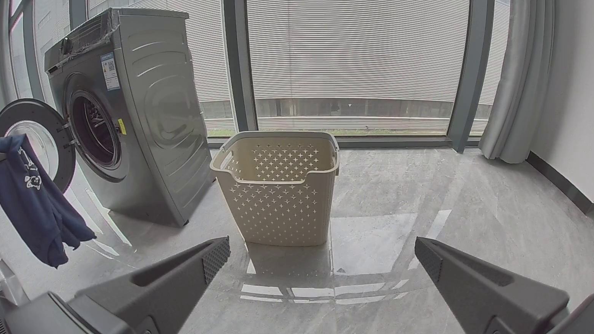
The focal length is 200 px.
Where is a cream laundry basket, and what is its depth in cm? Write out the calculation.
Position in the image: (246, 165)
Edge pixels: (273, 244), (275, 131)
Size in pixels = √((275 - 273)² + (244 - 131)²) = 113 px
Actual size ≈ 41.4 cm
Distance from the camera = focal length · actual size / size in pixels = 200 · 41.4 / 113 = 73.3 cm
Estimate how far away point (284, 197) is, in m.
0.551
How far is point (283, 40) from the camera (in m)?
1.102
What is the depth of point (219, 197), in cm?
89.4
